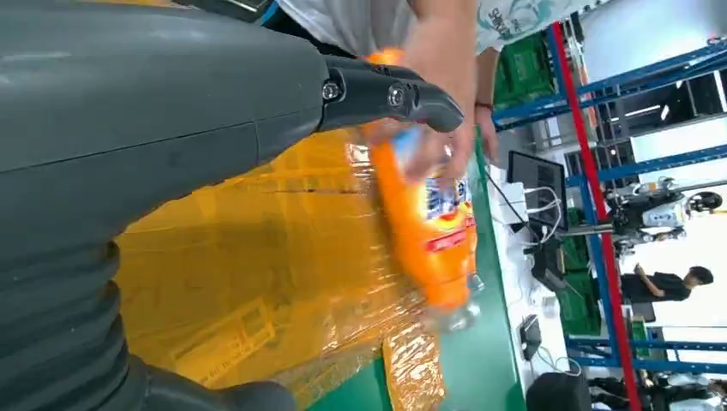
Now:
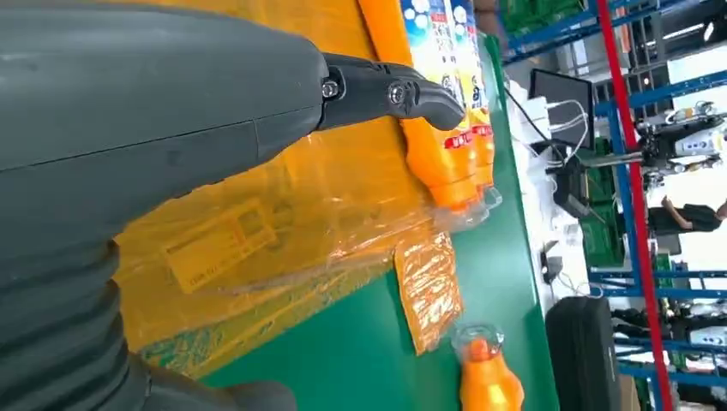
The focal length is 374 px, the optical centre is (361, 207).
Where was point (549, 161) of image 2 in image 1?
[527, 243]
